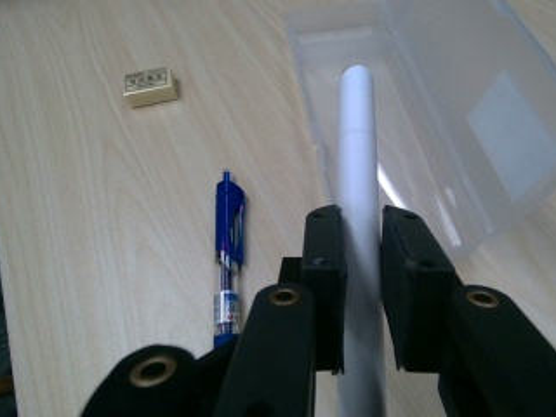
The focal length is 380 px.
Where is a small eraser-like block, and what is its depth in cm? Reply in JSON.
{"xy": [150, 86], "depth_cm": 25.1}
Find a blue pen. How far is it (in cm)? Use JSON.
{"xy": [230, 193], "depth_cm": 21.0}
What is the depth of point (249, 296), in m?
0.191
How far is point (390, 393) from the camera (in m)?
0.169
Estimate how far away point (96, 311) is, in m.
0.187
